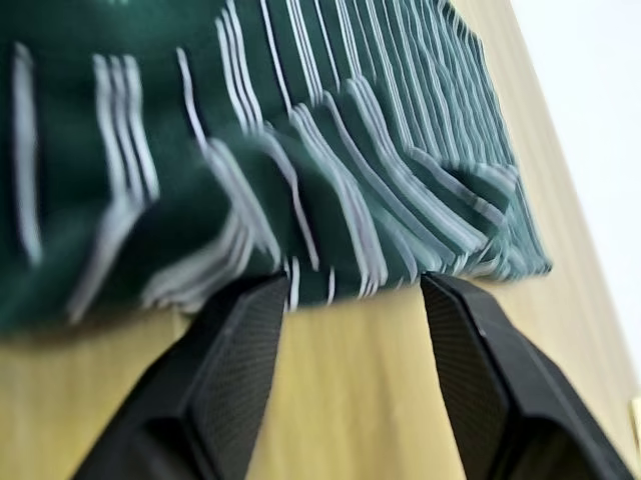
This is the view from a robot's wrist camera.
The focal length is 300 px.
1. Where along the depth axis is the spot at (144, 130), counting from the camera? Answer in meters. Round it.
0.10 meters.
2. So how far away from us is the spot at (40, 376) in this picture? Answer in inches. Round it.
3 inches.
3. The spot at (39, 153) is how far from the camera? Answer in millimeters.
85 millimeters.
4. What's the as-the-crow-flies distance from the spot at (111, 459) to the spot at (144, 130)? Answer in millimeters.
94 millimeters.
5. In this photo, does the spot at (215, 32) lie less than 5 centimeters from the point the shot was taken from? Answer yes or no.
No.
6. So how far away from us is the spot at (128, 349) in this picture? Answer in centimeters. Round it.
9 centimeters.
